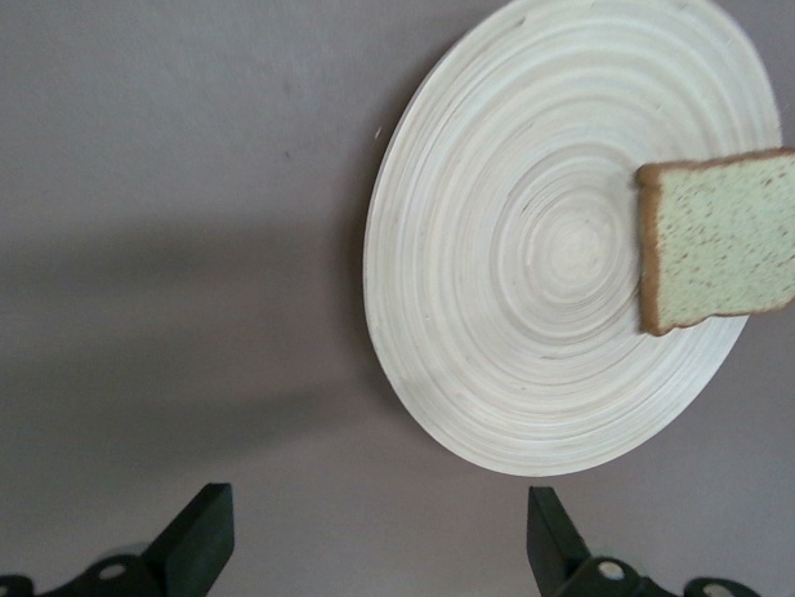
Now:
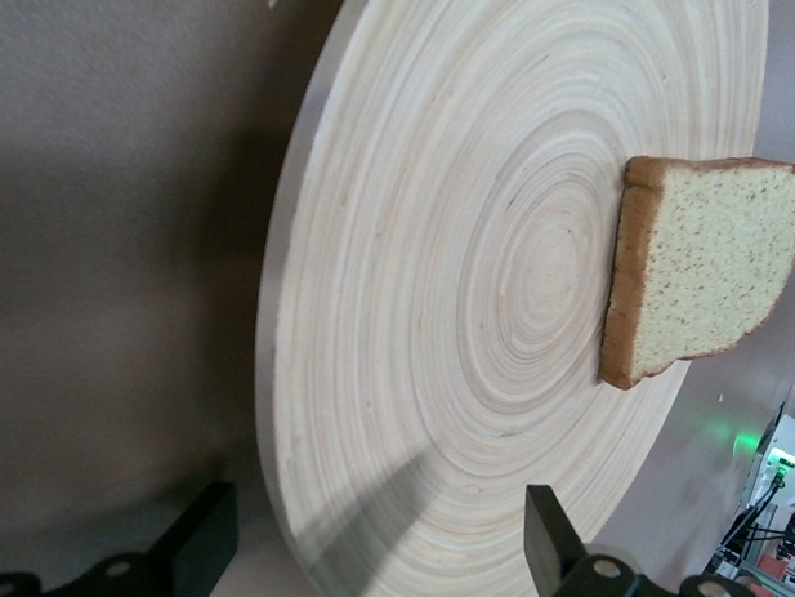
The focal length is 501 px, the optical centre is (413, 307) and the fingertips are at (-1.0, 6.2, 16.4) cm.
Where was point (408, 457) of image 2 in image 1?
[459, 352]
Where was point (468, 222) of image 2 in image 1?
[490, 222]
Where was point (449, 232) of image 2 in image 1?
[475, 229]
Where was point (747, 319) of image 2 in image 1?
out of view
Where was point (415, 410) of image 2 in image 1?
[463, 326]
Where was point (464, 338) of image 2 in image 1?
[499, 289]
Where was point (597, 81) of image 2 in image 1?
[587, 125]
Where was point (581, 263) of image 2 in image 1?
[606, 243]
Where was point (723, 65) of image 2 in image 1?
[719, 85]
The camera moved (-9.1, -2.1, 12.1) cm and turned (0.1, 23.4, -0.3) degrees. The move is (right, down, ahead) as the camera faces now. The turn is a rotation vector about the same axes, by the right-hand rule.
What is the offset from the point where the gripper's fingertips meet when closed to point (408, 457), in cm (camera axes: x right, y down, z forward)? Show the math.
Match in image 1: (459, 352)
Lens distortion: small
Without the rotation = (459, 352) rotated by (-0.1, -23.4, 0.3) degrees = (248, 355)
Disparity in x = 248 - 408 = -160 px
Pixels from centre = 248 - 413 = -165 px
Depth = (focal length × move right - pixels from centre × move ahead) / disparity = (501 × (-9.1) - (-165) × 12.1) / (-160) = (-4559.1 - (-1996.5)) / (-160) = -2562.6 / (-160) = 16.0 cm
Right of the camera = (x - centre x) × depth / focal length = (408 - 413) × 16.0 / 501 = -0.2 cm
Down from the camera = (y - centre y) × depth / focal length = (457 - 307) × 16.0 / 501 = 4.8 cm
From the fingertips = (right, down, depth) - fingertips = (-0.2, 4.8, 16.0) - (-1.0, 6.2, 16.4) = (0.8, -1.4, -0.4) cm
If I closed now, would that point be between the fingertips? maybe
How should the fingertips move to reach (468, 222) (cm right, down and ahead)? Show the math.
Match in image 1: (490, 222)
Lens distortion: small
Without the rotation = (490, 222) rotated by (-0.1, -23.4, 0.3) degrees = (282, 221)
Disparity in x = 282 - 468 = -186 px
Pixels from centre = 282 - 413 = -131 px
Depth = (focal length × move right - pixels from centre × move ahead) / disparity = (501 × (-9.1) - (-131) × 12.1) / (-186) = (-4559.1 - (-1585.1)) / (-186) = -2974 / (-186) = 16.0 cm
Right of the camera = (x - centre x) × depth / focal length = (468 - 413) × 16.0 / 501 = 1.8 cm
Down from the camera = (y - centre y) × depth / focal length = (222 - 307) × 16.0 / 501 = -2.7 cm
From the fingertips = (right, down, depth) - fingertips = (1.8, -2.7, 16.0) - (-1.0, 6.2, 16.4) = (2.8, -8.9, -0.4) cm
If I closed now, would that point be between the fingertips? no
